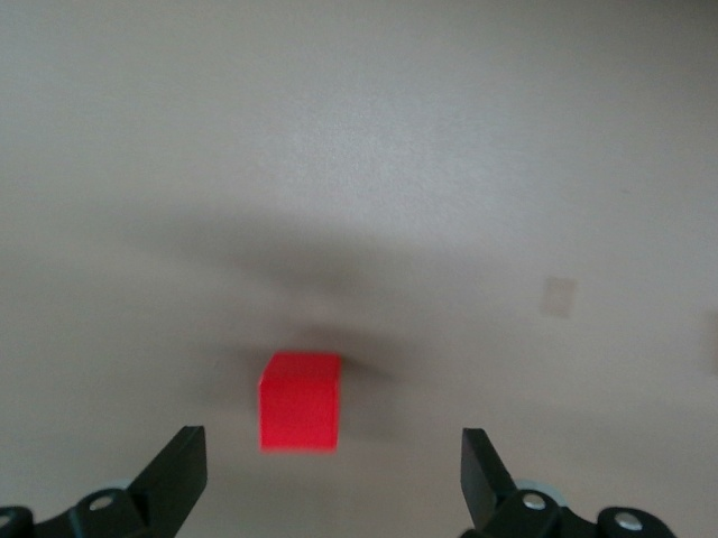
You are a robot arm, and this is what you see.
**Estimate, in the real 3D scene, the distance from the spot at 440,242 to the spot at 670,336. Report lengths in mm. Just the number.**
190

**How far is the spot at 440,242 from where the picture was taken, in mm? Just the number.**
308

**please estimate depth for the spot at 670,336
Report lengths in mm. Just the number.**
324

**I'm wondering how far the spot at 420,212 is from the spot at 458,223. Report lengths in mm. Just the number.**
28

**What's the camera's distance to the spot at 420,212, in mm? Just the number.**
303

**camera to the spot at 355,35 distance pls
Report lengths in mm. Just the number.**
282

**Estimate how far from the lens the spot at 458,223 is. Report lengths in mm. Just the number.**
305

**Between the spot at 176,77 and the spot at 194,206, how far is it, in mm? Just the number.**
85

